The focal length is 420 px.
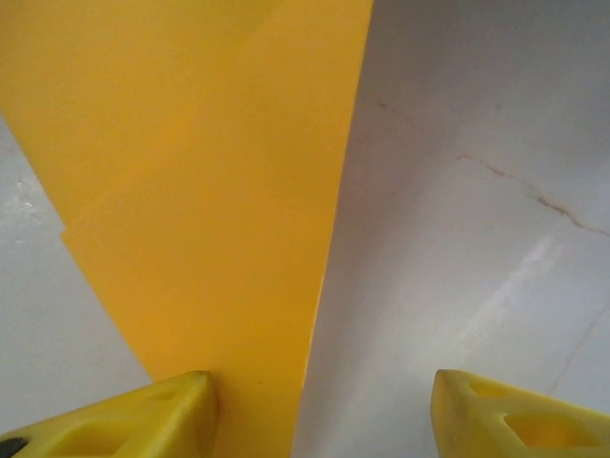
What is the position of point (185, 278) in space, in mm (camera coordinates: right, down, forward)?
(-30, 13, 107)

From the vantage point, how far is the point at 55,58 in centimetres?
11.1

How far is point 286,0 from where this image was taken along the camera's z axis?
0.350 ft

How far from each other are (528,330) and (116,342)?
4.27 inches

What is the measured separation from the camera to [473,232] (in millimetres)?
109

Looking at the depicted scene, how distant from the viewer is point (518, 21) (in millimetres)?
110

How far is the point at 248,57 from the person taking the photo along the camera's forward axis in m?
0.108

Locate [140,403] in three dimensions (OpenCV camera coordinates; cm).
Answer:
(-3.0, 3.2, 7.6)

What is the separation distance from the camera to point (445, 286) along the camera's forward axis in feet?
0.358

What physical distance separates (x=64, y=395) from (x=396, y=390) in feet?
0.285

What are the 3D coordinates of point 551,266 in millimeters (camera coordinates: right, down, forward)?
(65, 10, 109)

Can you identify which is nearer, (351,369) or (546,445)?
(546,445)

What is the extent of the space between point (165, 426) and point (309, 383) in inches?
1.92

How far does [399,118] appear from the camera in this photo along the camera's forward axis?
0.110 meters

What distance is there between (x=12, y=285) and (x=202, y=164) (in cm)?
5.9

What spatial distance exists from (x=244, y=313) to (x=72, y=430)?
0.045 meters

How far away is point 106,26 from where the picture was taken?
0.363 feet

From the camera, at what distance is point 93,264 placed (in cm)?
11.0

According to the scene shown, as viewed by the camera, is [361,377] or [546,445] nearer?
[546,445]
